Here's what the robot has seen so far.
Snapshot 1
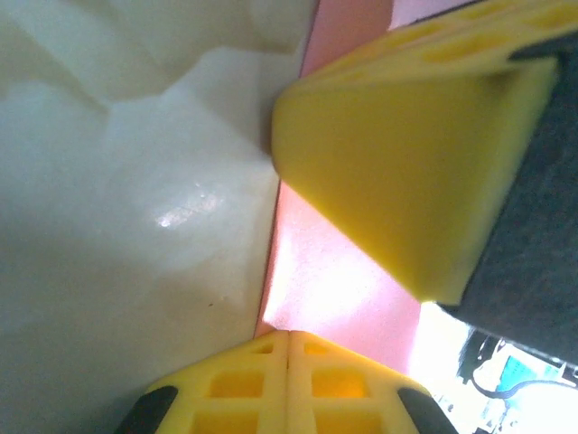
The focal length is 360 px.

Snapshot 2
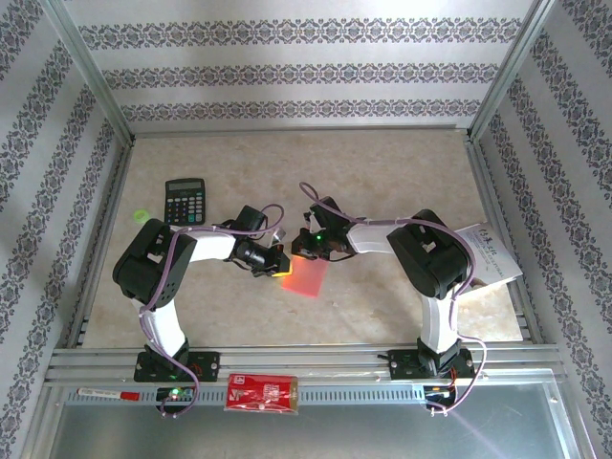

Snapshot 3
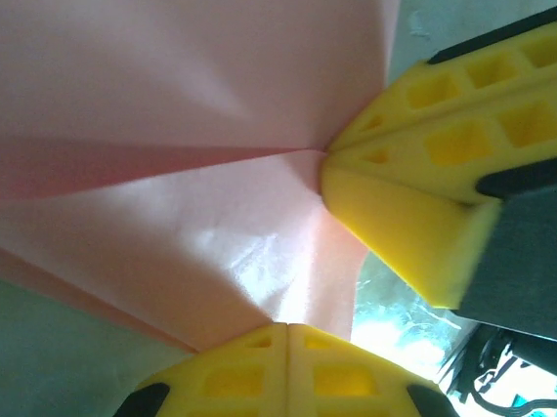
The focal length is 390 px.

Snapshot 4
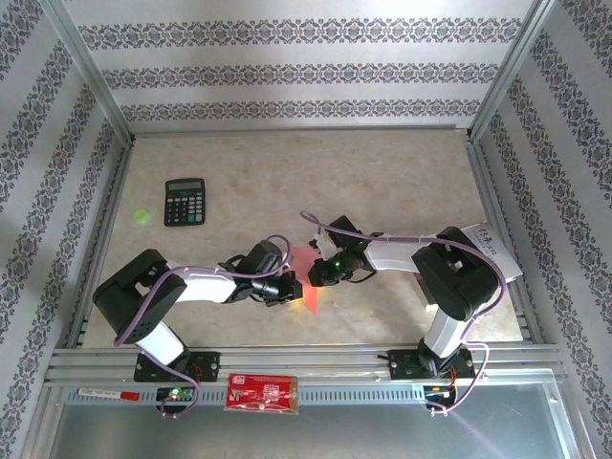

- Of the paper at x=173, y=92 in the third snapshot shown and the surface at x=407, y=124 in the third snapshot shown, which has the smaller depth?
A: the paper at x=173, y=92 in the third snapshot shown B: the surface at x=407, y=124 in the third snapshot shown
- A
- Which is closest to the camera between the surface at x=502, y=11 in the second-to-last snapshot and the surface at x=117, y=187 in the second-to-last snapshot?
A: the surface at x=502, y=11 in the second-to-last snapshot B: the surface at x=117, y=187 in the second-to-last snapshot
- B
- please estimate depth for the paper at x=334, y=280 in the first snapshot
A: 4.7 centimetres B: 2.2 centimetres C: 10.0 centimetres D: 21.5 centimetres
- C
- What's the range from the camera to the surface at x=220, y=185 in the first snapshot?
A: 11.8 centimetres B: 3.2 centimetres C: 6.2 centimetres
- C
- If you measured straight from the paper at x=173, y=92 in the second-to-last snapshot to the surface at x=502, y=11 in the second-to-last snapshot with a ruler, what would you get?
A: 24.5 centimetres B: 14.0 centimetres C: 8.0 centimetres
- B
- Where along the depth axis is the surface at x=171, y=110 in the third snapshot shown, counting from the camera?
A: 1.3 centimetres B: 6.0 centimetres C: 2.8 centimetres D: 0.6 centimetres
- B
